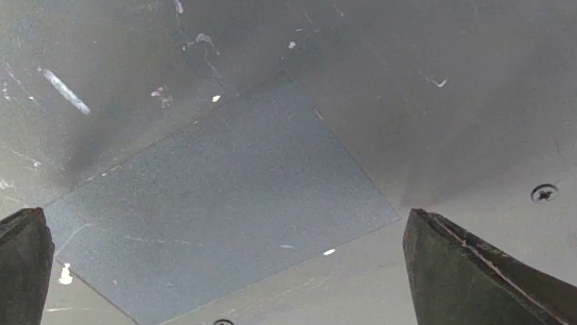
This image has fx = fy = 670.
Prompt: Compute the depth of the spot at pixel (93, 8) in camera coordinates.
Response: 4.9 inches.

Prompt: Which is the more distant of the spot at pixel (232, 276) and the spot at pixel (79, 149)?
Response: The spot at pixel (232, 276).

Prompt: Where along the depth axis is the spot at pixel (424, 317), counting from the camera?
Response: 5.5 inches.

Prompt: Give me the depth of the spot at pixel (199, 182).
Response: 6.1 inches.

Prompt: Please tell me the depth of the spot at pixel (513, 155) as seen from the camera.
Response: 6.0 inches.

